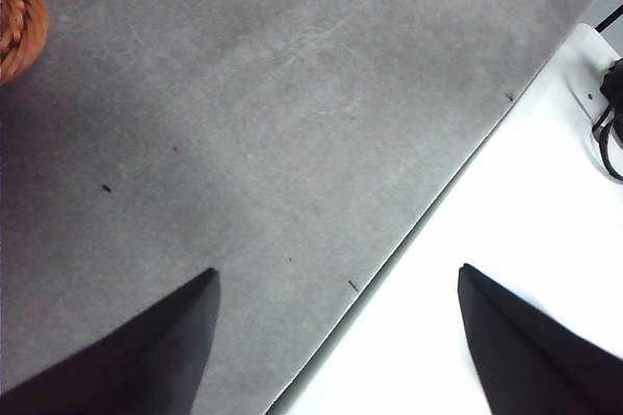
am i left of the wicker basket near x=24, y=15
No
How far ahead, along the approach direction, is the wicker basket from the gripper fingers?
11.7 cm
Homework: in the wrist camera image, how far above or below the gripper axis is the wicker basket?
Up: 6.0 cm
